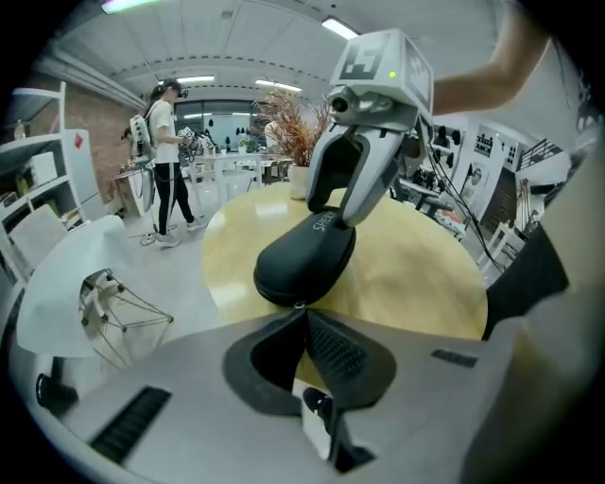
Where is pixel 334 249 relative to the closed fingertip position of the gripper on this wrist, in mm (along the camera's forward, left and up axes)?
(9, -18, 45)

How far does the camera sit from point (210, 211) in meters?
1.902

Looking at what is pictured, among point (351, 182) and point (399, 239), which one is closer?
point (351, 182)

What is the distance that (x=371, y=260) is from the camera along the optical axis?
184mm

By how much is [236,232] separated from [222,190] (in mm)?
1278

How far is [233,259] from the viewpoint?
0.163 meters

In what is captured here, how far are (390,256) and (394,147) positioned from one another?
0.505 ft

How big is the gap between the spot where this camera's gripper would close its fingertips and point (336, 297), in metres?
0.035

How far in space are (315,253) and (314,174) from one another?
10.2 cm

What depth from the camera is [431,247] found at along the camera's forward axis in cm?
22.6

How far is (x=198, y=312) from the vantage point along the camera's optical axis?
744 mm

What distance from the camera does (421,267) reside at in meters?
0.177

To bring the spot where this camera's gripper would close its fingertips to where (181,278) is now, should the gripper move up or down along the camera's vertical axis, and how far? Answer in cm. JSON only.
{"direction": "down", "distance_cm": 26.2}

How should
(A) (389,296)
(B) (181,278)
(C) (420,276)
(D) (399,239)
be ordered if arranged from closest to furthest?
(A) (389,296) < (C) (420,276) < (D) (399,239) < (B) (181,278)

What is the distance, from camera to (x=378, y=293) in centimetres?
14.1

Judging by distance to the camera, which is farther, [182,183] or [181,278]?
[182,183]

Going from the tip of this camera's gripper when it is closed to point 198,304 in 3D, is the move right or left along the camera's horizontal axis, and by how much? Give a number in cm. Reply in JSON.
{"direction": "left", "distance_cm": 72.4}

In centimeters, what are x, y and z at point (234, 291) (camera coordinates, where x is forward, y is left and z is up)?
(12.9, 6.8, -5.2)

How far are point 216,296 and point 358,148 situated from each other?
0.226 m

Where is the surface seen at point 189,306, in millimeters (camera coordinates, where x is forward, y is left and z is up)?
(758, 770, -456)

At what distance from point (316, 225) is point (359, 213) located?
43 mm

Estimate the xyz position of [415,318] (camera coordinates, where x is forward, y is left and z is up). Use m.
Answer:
(0.115, -0.117, -0.082)

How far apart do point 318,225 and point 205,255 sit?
5.77 inches

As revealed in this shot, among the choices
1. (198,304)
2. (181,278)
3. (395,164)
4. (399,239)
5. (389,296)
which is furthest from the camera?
(181,278)

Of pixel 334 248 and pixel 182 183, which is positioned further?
pixel 182 183

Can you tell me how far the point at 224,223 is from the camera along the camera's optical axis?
227 millimetres

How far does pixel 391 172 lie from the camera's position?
10.7cm
